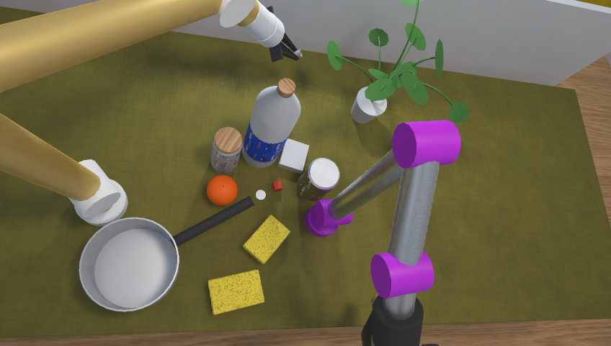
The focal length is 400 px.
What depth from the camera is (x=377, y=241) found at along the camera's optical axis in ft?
3.190

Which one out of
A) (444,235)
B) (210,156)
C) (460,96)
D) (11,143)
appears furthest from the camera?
(460,96)

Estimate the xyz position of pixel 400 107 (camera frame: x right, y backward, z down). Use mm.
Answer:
(265, -1114, -184)

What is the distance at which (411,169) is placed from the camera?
1.658ft

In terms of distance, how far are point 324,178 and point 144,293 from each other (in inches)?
17.25

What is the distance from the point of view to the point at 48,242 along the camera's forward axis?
0.793 m

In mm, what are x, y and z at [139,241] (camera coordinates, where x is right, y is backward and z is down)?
(-347, -832, 142)

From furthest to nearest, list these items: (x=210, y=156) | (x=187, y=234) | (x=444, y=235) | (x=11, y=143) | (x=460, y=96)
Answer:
1. (x=460, y=96)
2. (x=444, y=235)
3. (x=210, y=156)
4. (x=187, y=234)
5. (x=11, y=143)

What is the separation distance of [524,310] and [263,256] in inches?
27.15

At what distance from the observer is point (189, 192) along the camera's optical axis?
893 millimetres

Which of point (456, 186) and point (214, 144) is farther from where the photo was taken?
point (456, 186)

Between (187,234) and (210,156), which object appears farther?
(210,156)

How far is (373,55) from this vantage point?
1.221 metres

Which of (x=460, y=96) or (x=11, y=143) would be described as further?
(x=460, y=96)

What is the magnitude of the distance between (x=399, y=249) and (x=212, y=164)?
1.737ft

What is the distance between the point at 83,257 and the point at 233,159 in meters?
0.331

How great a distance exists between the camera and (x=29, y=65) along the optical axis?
0.382 metres

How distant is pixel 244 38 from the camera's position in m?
1.132

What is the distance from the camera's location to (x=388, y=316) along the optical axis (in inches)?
22.32

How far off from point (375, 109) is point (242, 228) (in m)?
0.439

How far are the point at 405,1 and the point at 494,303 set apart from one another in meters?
0.759

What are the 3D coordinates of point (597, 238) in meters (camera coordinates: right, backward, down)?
(0.843, -1.148, 0.190)

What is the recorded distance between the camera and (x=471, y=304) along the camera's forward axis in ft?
3.229
